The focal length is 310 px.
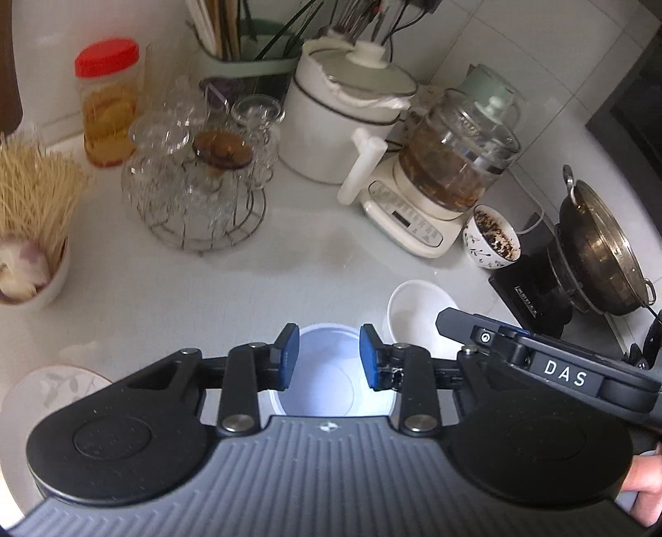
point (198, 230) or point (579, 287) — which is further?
point (579, 287)

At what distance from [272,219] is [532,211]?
749 millimetres

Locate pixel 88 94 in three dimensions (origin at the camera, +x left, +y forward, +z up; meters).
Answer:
(0.301, 0.255, 0.203)

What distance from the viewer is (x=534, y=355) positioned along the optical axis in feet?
0.394

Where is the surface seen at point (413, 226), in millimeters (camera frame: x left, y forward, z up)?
(-123, 446, 45)

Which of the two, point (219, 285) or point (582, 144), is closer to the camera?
point (219, 285)

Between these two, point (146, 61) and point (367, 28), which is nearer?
point (146, 61)

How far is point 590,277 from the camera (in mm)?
451

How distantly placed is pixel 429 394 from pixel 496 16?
105.9 centimetres

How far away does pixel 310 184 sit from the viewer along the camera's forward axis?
0.466 meters

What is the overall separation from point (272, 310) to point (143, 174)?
0.200 meters

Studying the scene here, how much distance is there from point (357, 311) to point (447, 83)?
883 mm

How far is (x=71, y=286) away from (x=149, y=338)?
0.377 feet

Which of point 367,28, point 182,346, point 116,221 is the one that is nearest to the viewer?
point 182,346

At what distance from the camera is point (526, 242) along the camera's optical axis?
0.635 meters

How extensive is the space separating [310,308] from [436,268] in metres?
0.228

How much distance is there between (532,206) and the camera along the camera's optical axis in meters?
0.764

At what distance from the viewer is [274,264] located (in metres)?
0.369

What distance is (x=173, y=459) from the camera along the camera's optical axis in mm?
44

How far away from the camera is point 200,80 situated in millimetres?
326

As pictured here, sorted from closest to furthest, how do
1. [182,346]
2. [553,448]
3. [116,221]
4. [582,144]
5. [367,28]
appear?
1. [553,448]
2. [182,346]
3. [116,221]
4. [367,28]
5. [582,144]

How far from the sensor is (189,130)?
0.840 feet

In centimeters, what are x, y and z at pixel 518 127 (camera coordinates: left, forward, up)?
(-46.9, 62.1, 32.7)
